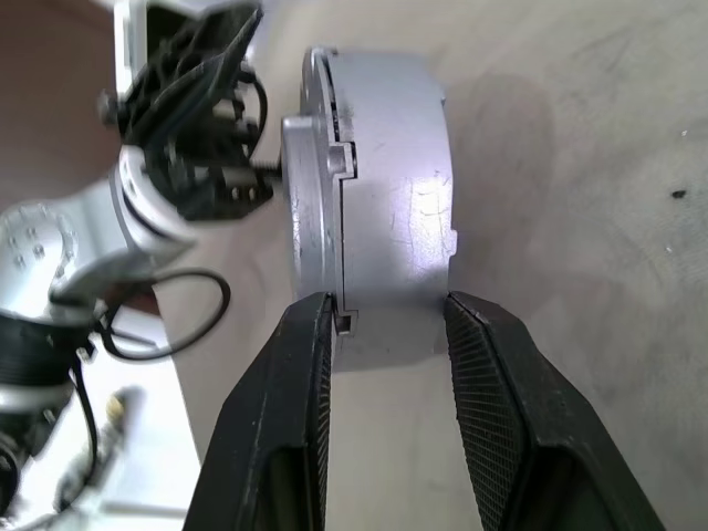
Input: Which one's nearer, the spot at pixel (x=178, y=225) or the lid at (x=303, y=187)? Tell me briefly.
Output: Should be the lid at (x=303, y=187).
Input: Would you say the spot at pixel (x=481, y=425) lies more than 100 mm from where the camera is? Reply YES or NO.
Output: NO
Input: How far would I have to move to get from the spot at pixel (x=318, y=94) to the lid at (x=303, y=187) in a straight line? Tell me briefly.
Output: ~22 mm
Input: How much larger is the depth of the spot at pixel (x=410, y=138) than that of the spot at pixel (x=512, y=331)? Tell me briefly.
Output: The spot at pixel (x=410, y=138) sits 23 mm further back.
